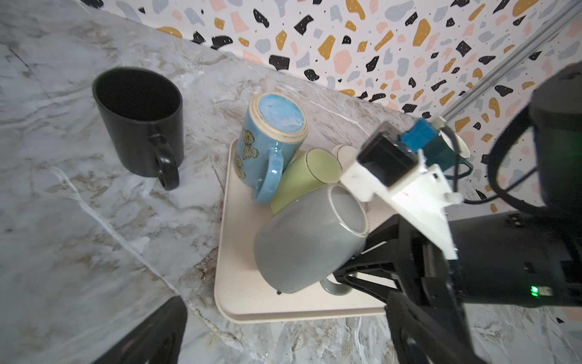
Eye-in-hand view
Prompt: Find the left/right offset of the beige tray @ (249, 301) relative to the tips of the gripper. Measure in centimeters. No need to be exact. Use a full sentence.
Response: The off-center distance of the beige tray @ (249, 301) from the gripper centerline is 5 cm to the left.

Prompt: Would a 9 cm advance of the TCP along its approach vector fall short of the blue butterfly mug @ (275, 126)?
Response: yes

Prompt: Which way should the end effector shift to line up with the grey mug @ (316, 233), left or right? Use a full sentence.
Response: To grasp the grey mug @ (316, 233), the jaws have to slide right.

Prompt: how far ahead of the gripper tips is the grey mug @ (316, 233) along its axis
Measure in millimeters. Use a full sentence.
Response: The remaining forward travel before the fingers are even with the grey mug @ (316, 233) is 71 mm.

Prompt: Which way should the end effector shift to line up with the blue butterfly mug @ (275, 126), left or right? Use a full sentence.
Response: With respect to the fingers, the blue butterfly mug @ (275, 126) is located on the left.

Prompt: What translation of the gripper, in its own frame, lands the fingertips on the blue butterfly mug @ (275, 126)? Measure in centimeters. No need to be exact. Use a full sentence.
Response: In the gripper frame, the offset from the fingertips to the blue butterfly mug @ (275, 126) is 1 cm to the left, 4 cm up and 19 cm forward.

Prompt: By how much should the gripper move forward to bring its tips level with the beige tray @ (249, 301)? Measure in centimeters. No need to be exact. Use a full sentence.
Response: Looking down the gripper's axis, the fingertips are behind the beige tray @ (249, 301) by 10 cm.

